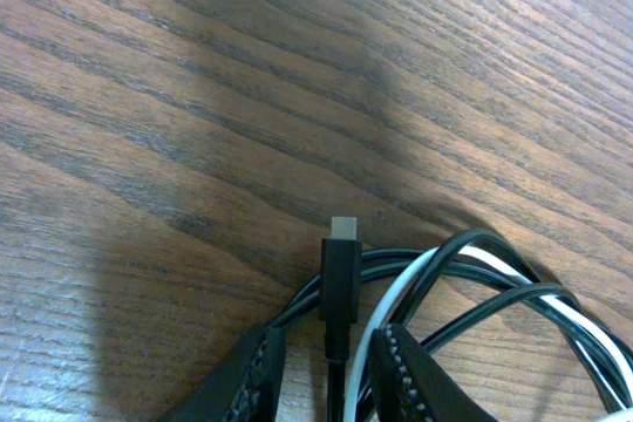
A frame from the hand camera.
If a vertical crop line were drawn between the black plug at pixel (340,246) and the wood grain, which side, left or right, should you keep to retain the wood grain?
left
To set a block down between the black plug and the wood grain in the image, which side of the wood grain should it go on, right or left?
right
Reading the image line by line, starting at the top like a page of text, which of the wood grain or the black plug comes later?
the black plug
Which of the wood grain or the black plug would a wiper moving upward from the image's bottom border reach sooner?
the black plug
